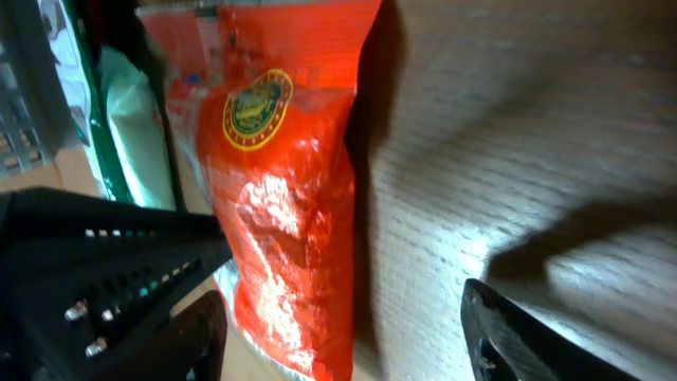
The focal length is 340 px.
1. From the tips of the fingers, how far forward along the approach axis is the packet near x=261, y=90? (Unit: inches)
about 1.7 in
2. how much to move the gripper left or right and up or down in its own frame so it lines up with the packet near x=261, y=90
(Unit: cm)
2.4 cm left, 5.4 cm up
